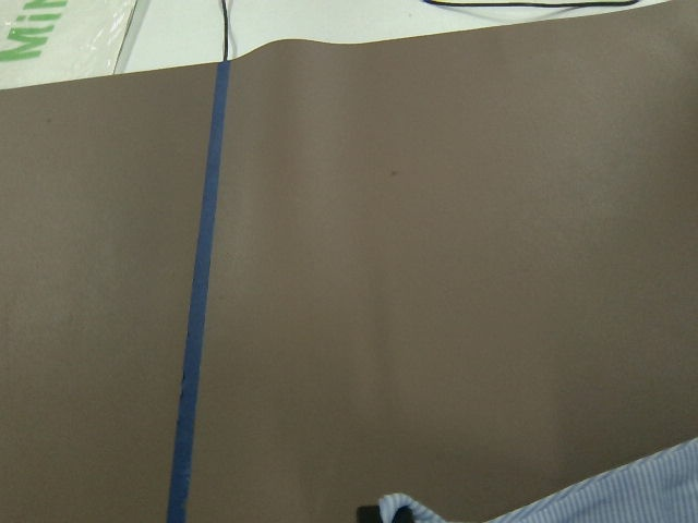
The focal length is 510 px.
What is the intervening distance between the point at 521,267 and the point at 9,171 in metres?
0.358

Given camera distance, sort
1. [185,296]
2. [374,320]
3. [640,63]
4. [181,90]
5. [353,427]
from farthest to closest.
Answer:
[181,90]
[640,63]
[185,296]
[374,320]
[353,427]

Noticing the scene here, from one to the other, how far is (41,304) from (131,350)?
72 mm

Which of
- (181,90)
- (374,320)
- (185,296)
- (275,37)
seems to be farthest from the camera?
(275,37)

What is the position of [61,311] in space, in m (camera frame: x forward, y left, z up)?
(0.309, 0.176, -0.028)

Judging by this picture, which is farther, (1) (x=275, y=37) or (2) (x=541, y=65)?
(1) (x=275, y=37)

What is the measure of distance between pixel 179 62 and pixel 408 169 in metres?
0.351

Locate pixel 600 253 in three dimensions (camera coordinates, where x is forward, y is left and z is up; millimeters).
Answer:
(279, -138, 6)

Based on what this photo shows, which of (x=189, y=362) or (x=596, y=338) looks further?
(x=189, y=362)

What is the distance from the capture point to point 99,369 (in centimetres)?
28.9

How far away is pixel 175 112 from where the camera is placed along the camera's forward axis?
0.367m

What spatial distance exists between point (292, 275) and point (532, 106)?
7.45 inches

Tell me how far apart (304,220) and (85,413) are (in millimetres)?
164

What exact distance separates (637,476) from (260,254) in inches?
8.87

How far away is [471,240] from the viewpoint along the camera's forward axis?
0.293m

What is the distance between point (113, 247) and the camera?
12.75 inches

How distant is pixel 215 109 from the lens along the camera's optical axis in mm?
363

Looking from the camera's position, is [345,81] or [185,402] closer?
[185,402]

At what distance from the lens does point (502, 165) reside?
12.30 inches

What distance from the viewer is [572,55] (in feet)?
1.124

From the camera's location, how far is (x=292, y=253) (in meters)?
0.304

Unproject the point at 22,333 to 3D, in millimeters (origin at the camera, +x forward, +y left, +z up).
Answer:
(306, 198, -42)

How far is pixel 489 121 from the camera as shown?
328 millimetres
